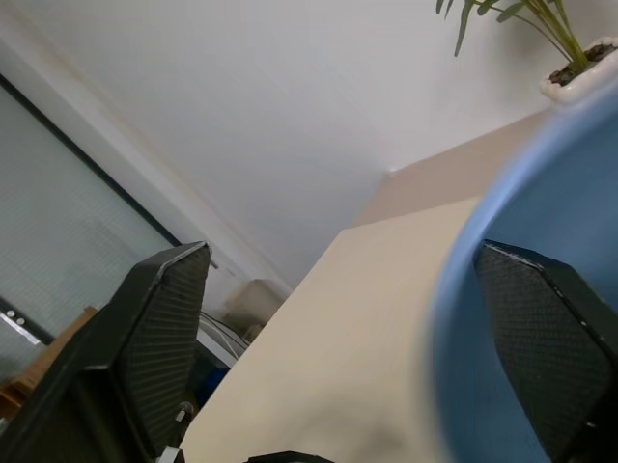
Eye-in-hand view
The distance from the camera to the spot at pixel (548, 316) is 70 mm.
Measured from the camera, the farther of the spot at pixel (248, 357) and the spot at pixel (564, 299) is the spot at pixel (248, 357).
The spot at pixel (388, 166) and the spot at pixel (248, 357) are 512 mm apart.
Between the spot at pixel (139, 310) and the spot at pixel (294, 308), the nearer to the camera turns out to be the spot at pixel (139, 310).
